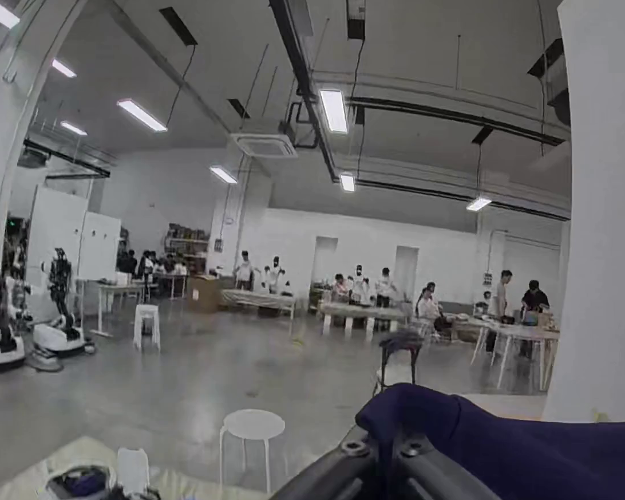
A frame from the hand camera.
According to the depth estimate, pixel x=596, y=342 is 0.90 m from the camera.
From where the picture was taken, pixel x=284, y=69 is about 6.40 m away.
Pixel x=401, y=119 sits 7.81 m from the camera.
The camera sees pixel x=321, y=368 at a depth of 4.12 m.
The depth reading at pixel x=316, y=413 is 2.69 m.
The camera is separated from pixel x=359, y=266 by 8.03 m.
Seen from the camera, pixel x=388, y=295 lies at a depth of 7.72 m.
